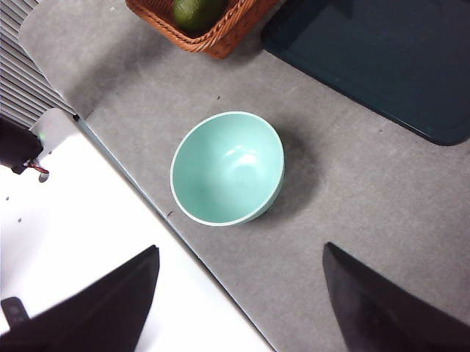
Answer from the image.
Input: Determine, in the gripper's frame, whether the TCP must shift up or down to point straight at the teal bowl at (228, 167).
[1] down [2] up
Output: [1] down
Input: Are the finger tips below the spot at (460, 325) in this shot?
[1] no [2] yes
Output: [1] no
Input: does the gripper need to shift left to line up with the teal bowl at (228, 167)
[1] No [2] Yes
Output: [2] Yes
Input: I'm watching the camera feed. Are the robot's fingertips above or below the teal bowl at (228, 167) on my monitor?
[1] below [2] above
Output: [1] below
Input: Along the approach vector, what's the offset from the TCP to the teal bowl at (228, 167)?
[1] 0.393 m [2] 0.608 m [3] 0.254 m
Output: [3] 0.254 m
